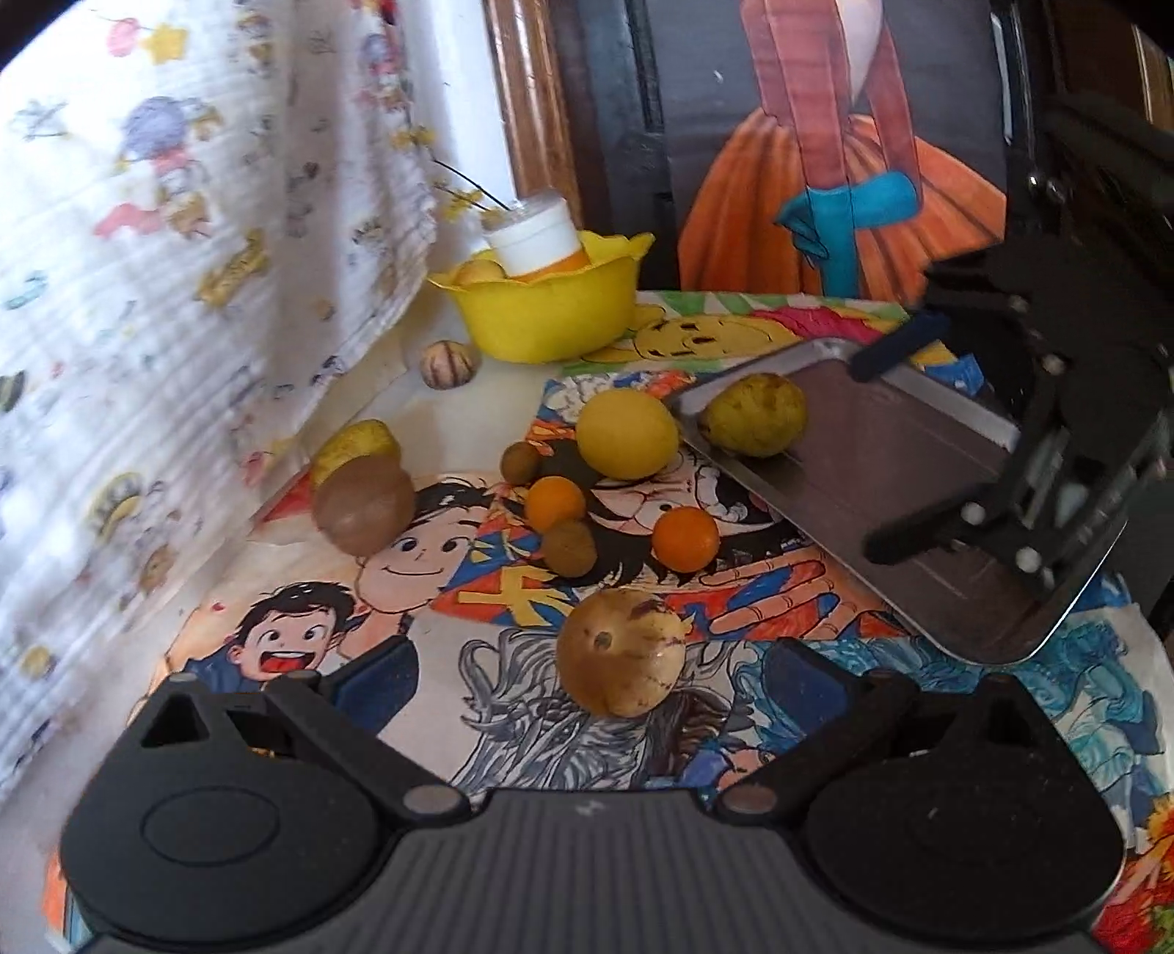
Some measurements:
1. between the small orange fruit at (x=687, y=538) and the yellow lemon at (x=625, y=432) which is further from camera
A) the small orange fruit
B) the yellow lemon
B)
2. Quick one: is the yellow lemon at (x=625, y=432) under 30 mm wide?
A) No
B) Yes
A)
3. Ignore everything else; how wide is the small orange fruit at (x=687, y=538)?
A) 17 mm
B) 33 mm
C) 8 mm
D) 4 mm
B)
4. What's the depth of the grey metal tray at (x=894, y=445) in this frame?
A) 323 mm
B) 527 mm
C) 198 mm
A)
